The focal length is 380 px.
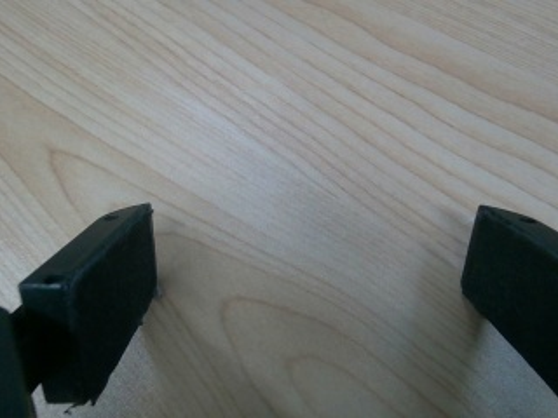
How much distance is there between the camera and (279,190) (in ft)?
0.370

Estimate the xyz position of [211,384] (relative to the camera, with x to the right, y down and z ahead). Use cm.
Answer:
(-1.6, 4.1, 8.9)

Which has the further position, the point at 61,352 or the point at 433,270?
the point at 433,270

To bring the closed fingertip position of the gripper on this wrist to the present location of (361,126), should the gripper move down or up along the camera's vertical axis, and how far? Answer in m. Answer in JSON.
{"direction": "up", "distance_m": 0.036}

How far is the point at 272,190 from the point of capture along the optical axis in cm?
11.3

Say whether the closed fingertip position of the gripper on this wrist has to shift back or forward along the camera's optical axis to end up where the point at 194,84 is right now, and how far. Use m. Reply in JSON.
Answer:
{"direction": "forward", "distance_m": 0.020}

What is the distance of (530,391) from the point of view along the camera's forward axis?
0.089 metres

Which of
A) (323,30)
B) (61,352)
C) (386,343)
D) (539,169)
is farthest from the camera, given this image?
(323,30)

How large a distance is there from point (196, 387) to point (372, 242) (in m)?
0.058

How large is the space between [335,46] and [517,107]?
0.217ft

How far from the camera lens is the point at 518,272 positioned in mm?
73

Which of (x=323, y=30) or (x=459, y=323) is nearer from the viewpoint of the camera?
(x=459, y=323)

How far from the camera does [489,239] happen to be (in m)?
0.082

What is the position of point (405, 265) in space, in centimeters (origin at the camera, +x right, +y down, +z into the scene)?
(3.4, 1.5, 10.3)

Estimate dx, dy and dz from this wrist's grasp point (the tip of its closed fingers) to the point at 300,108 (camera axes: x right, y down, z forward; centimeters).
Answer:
(0.1, -4.2, 1.5)

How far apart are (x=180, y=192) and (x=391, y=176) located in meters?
0.064

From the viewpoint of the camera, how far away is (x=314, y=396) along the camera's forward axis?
88mm

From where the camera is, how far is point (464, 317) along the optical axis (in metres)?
0.096

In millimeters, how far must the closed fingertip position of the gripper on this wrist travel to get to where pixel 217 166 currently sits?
34

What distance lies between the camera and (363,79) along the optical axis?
134 millimetres

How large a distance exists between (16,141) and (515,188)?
0.157 m

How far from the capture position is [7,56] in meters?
0.139

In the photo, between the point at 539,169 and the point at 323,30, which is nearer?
the point at 539,169

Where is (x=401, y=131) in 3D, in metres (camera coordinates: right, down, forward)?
(0.040, -0.025, 0.124)

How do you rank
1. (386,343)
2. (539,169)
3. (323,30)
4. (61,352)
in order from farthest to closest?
(323,30) > (539,169) > (386,343) > (61,352)

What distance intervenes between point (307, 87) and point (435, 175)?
52 millimetres

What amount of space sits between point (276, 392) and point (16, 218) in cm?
8.8
